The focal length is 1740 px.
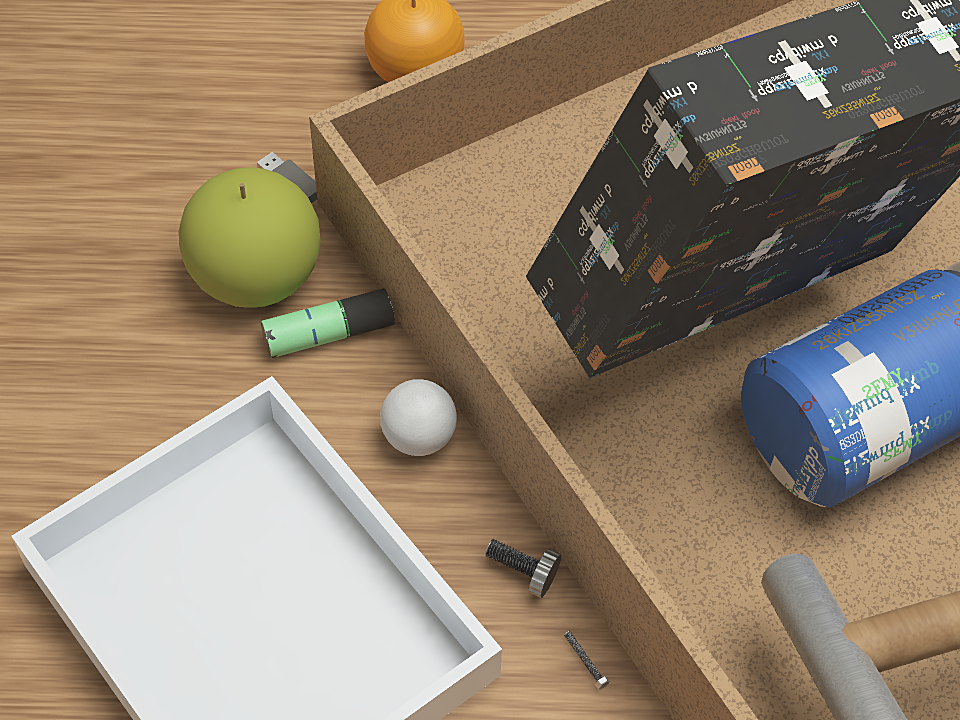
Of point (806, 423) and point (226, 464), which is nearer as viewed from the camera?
point (806, 423)

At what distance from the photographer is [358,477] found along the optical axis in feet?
2.971

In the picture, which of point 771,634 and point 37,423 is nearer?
point 771,634

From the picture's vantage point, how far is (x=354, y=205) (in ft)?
3.081

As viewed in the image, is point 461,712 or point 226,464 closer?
point 461,712

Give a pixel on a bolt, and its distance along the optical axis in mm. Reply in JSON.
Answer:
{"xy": [587, 661], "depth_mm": 846}

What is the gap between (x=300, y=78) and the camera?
3.470 ft

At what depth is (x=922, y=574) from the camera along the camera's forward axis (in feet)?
2.876

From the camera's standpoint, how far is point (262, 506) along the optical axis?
892mm

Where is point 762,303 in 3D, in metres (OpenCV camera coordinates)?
(0.143, -0.029, 0.881)

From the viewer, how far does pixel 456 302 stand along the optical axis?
87.6 cm

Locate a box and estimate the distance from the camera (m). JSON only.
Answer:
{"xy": [756, 175], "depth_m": 0.704}

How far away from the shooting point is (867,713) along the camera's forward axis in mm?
731

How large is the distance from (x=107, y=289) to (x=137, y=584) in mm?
187

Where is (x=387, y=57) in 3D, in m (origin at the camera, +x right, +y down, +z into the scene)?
(-0.054, -0.177, 1.017)

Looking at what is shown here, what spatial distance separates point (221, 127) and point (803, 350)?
0.385 m

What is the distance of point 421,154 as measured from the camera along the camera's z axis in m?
1.009

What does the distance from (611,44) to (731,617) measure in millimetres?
359

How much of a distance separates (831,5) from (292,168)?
36.0cm
